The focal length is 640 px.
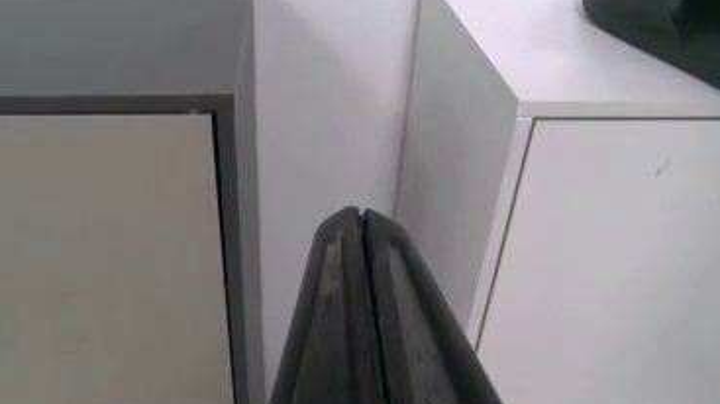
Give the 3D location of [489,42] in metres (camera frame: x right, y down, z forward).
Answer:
(0.083, -0.104, 0.444)

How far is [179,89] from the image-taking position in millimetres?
346

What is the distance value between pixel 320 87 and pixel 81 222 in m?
0.326

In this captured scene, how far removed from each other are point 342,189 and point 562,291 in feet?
1.052

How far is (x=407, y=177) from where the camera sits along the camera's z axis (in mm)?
666

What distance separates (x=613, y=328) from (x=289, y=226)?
0.374 m

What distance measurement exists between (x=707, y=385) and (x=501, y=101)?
308mm

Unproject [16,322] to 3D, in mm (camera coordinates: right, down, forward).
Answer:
(-229, 80, 410)

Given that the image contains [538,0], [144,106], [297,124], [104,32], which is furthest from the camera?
[297,124]

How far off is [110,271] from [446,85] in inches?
11.26

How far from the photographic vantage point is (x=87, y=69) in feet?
1.206

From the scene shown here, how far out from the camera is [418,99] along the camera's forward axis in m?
0.614

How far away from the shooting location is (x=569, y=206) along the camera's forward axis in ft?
1.319

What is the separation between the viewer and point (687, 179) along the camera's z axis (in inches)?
15.80

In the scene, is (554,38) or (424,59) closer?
(554,38)

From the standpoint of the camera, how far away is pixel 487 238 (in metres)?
0.413

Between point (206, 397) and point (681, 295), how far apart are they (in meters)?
0.343

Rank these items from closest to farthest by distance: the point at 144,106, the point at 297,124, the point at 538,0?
the point at 144,106
the point at 538,0
the point at 297,124

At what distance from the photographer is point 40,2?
47.3 centimetres

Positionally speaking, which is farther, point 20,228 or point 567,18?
point 567,18

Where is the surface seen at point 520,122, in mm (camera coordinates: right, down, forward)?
(87, -43, 367)

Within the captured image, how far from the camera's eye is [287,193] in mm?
708
